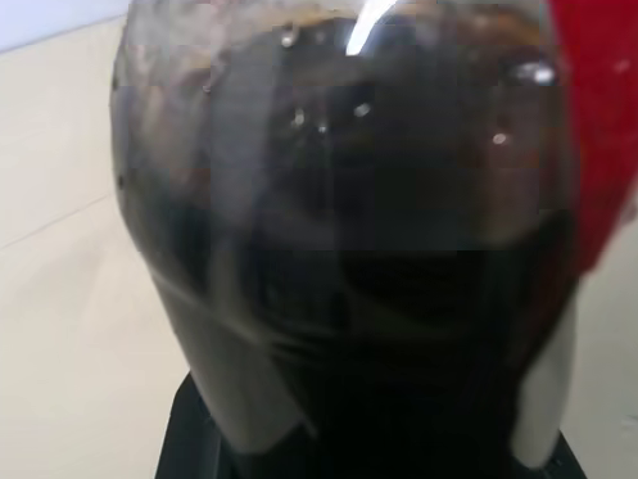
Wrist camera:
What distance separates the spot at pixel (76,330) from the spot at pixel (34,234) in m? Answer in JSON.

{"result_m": 0.074}

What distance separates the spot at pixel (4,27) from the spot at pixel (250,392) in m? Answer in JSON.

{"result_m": 0.548}

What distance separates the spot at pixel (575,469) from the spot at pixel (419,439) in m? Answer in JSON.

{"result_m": 0.023}

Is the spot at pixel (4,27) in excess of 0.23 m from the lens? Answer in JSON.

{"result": true}

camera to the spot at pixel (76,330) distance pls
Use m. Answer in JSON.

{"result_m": 0.172}

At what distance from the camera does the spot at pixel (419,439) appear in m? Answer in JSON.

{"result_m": 0.069}

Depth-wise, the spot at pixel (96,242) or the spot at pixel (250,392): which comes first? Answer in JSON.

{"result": "spot at pixel (250,392)"}

